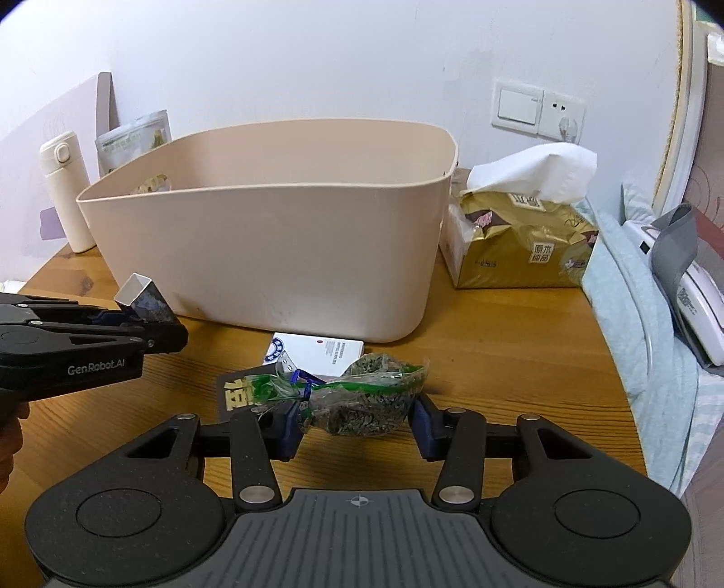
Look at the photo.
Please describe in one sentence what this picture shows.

The picture shows a black gripper holding a clear bag of dried, greenish material at a wooden table, on which stand a large beige tub, a gold pack of tissues and a white bottle, while another gripper on the left holds a small box.

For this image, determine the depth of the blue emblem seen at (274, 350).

20.9 centimetres

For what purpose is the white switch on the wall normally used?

It is normally used to turn a light or another electrical device on and off.

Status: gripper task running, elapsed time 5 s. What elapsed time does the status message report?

The status message reports an elapsed time of 5 s.

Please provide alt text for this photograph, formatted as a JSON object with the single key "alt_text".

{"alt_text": "A black gripper holds a clear plastic bag above a wooden table, with a large beige tub behind it."}

